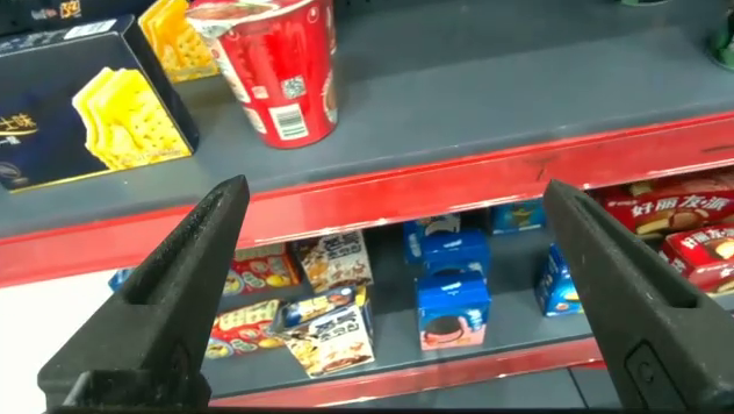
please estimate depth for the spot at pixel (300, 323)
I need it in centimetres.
roughly 49.5 centimetres
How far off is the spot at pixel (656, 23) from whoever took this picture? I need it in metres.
roughly 0.389 metres
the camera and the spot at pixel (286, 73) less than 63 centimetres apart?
yes
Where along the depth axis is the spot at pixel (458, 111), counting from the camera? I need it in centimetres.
roughly 31.9 centimetres
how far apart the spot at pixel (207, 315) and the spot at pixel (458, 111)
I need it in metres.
roughly 0.275 metres
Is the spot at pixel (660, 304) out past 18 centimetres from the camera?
no
